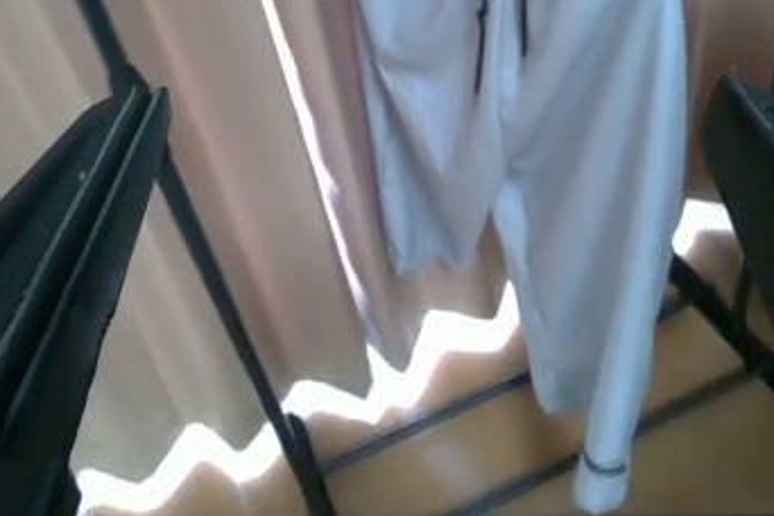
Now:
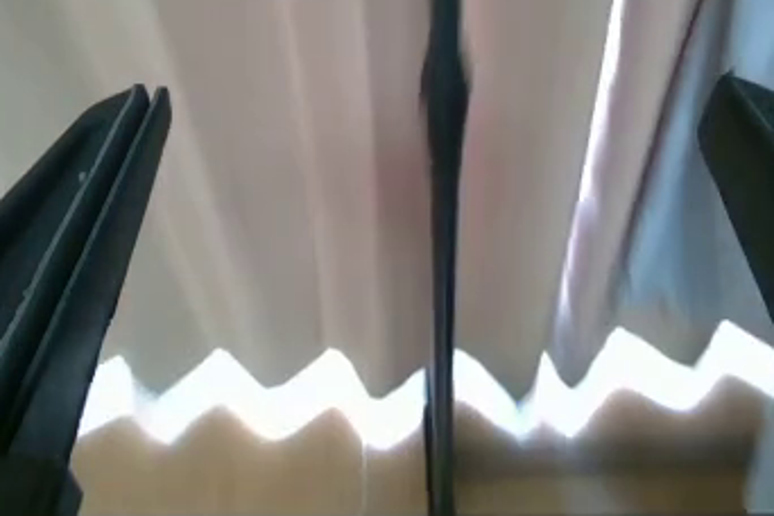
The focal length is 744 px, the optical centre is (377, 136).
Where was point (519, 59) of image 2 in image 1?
[230, 90]
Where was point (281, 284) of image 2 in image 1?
[112, 364]
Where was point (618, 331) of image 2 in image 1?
[431, 312]
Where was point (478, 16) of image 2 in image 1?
[185, 65]
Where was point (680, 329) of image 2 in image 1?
[465, 286]
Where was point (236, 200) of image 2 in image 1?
hidden
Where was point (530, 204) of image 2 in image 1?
[294, 210]
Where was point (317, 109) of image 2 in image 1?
hidden
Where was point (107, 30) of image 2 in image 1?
out of view
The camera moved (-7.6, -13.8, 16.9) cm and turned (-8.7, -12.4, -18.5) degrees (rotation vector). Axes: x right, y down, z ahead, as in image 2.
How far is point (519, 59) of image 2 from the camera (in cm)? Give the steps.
Match in image 1: (230, 90)
Lens distortion: small
With the camera's turn undone = (230, 90) rotated by (8.7, 12.4, 18.5) degrees = (429, -41)
Shift in y = -41 - 59 = -100 px
Pixels from centre = -41 - 136 = -177 px
Depth = (focal length · move down - pixels from centre · move ahead) / shift = (744 · (-13.8) - (-177) · 16.9) / (-100) = (-10267.2 - (-2991.3)) / (-100) = -7275.9 / (-100) = 72.8 cm
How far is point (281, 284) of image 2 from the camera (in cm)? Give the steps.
Match in image 1: (112, 364)
Lens distortion: small
With the camera's turn undone = (112, 364) rotated by (8.7, 12.4, 18.5) degrees = (249, 175)
Shift in y = 175 - 284 = -109 px
Pixels from centre = 175 - 136 = 39 px
Depth = (focal length · move down - pixels from centre · move ahead) / shift = (744 · (-13.8) - 39 · 16.9) / (-109) = (-10267.2 - 659.1) / (-109) = -10926.3 / (-109) = 100.2 cm
